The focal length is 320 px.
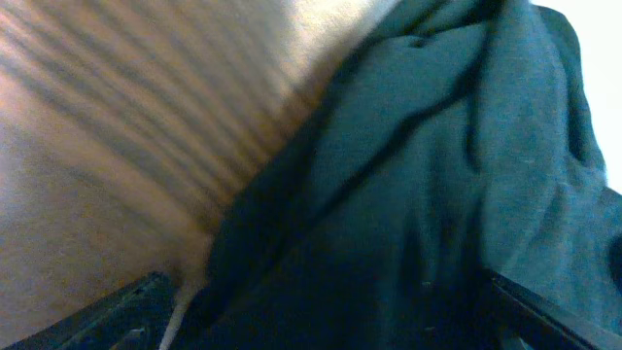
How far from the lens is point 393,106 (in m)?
0.123

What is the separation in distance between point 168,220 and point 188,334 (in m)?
0.037

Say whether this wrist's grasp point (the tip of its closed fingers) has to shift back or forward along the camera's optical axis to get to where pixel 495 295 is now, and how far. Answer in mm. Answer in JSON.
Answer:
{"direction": "back", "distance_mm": 20}

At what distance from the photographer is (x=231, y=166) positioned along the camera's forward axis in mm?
113

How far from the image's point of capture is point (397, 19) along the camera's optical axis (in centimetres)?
15.9

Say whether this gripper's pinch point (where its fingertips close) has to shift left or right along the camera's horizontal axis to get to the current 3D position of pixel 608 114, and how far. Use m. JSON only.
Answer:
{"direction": "right", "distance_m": 0.312}

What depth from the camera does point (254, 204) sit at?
0.113m

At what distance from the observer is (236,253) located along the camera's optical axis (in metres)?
0.109

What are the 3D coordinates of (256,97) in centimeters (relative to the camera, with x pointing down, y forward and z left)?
(-3.0, 12.0, 2.2)

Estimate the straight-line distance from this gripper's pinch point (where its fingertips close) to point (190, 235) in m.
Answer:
0.043

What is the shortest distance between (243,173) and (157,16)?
58mm

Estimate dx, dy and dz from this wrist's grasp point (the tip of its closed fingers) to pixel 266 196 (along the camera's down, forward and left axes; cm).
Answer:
(-2.6, 1.9, 1.6)

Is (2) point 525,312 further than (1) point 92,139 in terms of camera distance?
No

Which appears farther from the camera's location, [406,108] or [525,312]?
[406,108]

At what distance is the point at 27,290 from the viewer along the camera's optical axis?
0.080 m

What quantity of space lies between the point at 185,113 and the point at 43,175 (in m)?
0.042

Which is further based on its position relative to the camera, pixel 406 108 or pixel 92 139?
pixel 406 108

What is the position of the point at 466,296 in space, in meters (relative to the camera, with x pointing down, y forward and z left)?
(0.039, 0.102, -0.050)

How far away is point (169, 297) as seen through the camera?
3.91 inches

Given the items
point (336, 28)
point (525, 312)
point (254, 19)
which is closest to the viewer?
point (525, 312)

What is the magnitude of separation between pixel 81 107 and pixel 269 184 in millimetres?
61

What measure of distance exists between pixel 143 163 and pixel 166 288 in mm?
39

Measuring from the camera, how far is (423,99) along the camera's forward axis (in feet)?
0.419

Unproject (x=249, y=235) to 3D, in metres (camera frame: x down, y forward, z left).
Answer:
(0.021, 0.111, 0.022)

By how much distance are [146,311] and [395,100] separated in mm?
111

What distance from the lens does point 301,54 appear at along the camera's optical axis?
0.132m

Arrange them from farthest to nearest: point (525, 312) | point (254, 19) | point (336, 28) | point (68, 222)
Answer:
point (336, 28) → point (254, 19) → point (68, 222) → point (525, 312)
